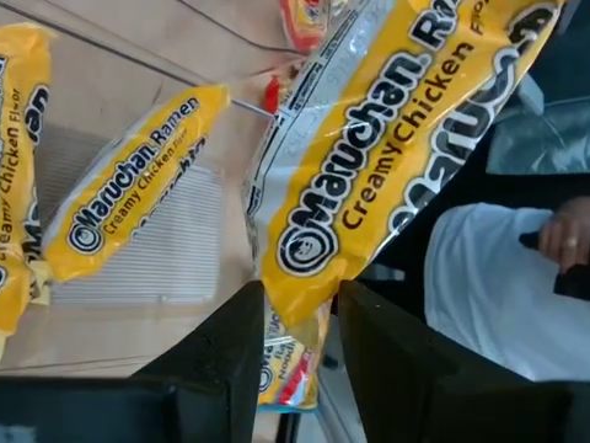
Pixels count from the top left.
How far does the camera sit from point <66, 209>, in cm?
17.3
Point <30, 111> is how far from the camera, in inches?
6.6
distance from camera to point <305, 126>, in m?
0.114
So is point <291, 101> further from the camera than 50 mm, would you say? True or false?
True
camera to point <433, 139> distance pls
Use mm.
109
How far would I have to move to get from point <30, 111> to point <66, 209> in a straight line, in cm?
4.6
